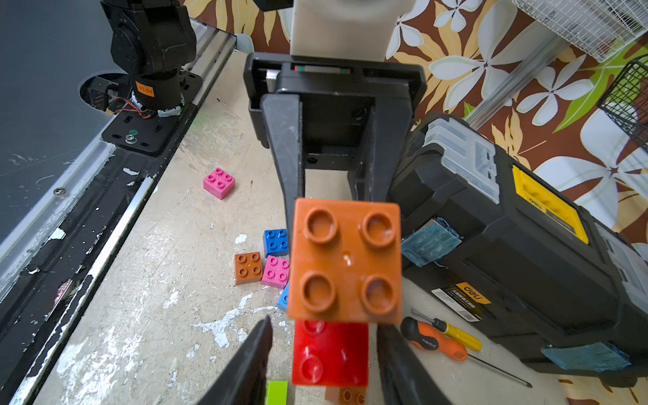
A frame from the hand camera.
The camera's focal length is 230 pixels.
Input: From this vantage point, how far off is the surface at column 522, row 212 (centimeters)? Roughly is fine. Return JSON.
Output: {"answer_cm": 28}
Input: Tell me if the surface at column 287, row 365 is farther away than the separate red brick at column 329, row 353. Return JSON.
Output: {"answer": true}
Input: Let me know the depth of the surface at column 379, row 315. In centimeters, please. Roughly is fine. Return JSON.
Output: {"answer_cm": 6}
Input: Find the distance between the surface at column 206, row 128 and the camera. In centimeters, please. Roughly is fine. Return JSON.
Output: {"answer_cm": 40}
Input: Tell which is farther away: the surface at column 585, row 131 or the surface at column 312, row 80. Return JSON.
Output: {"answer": "surface at column 585, row 131"}
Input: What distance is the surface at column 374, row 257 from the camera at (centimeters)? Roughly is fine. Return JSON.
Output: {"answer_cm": 7}
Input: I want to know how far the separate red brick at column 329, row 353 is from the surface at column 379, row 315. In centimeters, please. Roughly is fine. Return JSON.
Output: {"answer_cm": 4}
